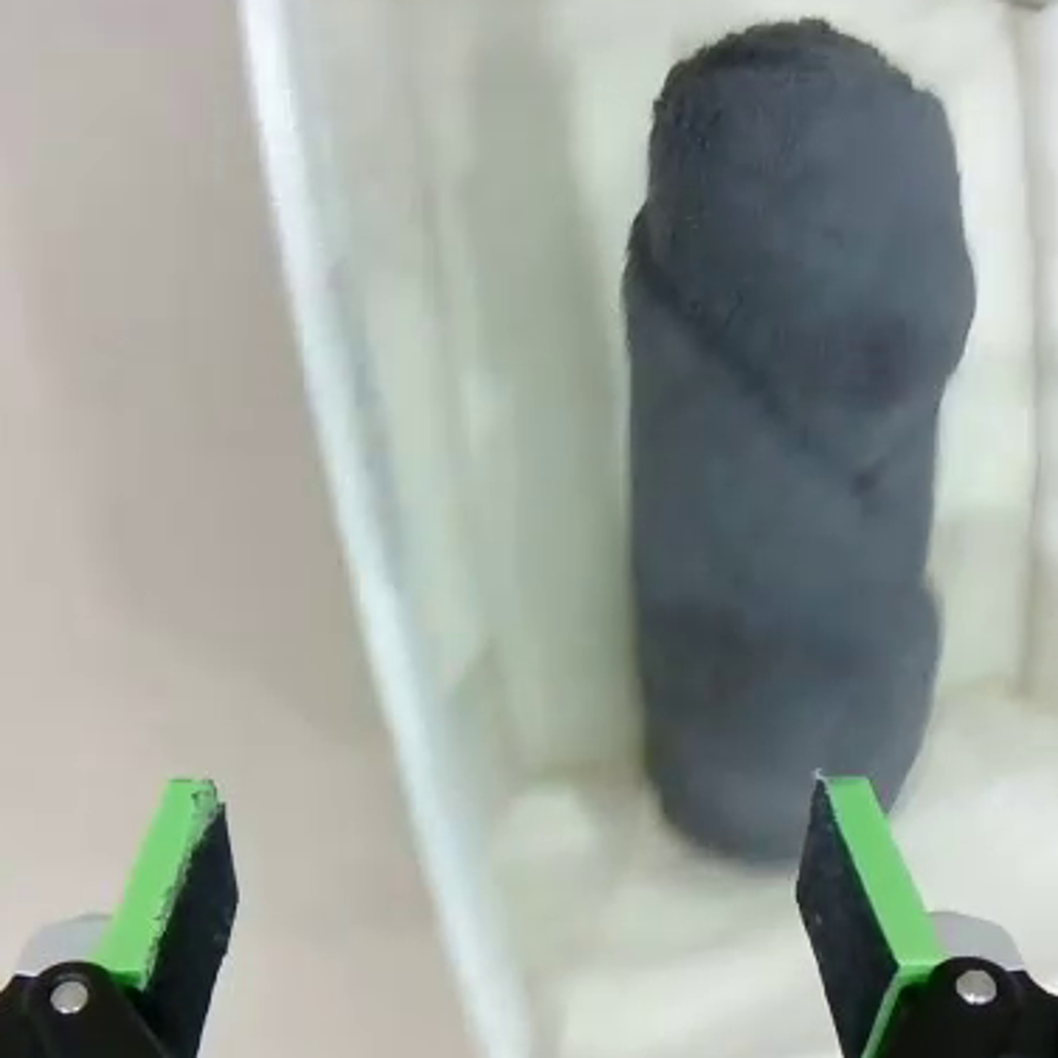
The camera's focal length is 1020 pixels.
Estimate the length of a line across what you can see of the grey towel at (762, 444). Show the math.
Physical span ≈ 7.0 cm
Opposite edges: (631, 444), (935, 444)
Apparent span = 935 - 631 = 304 px
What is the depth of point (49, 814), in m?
0.307
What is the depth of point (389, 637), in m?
0.168
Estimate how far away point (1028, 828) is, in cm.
25.5
